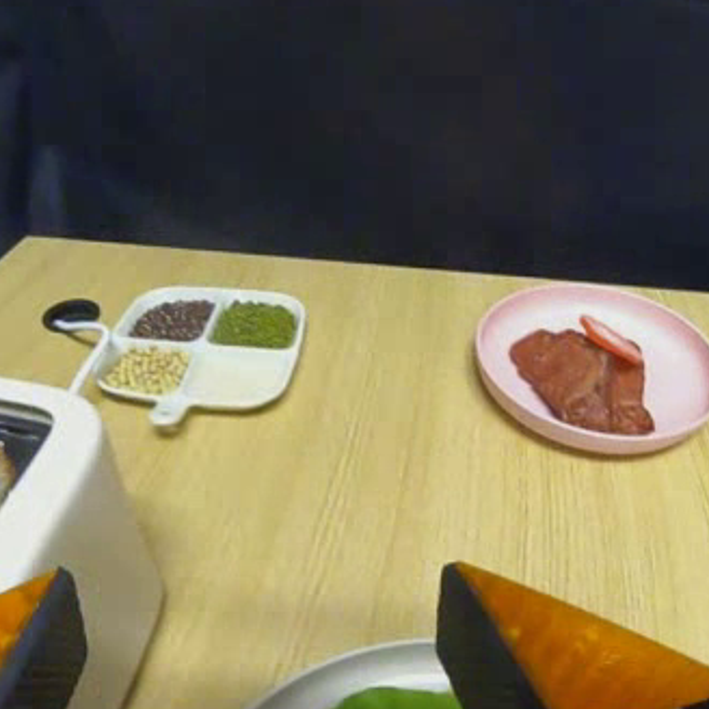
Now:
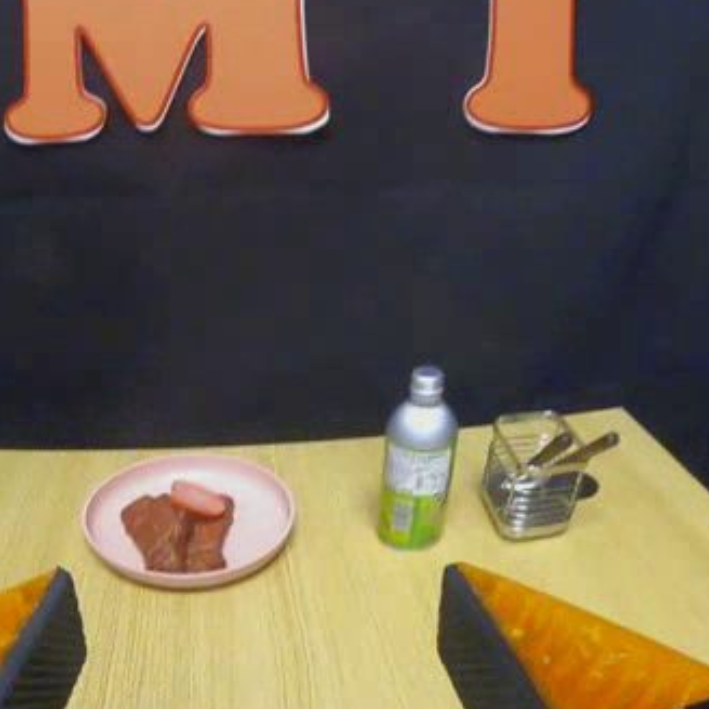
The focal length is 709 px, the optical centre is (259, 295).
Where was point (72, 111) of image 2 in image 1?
out of view
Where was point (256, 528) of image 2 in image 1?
[676, 386]
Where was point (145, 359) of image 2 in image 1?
[523, 177]
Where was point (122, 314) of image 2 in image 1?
[506, 120]
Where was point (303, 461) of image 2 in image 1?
[702, 314]
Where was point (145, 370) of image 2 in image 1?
[520, 190]
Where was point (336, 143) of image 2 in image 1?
out of view
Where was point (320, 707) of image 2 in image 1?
out of view
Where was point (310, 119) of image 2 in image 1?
out of view
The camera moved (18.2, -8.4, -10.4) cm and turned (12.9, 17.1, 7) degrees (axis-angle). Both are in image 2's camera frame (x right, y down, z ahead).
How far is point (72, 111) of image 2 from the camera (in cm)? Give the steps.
Match in image 1: out of view, so can't triangulate
Estimated depth ≈ 73.8 cm
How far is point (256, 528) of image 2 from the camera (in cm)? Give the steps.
Match in image 1: (676, 386)
Lens distortion: too large to triangulate
Estimated depth ≈ 62.1 cm
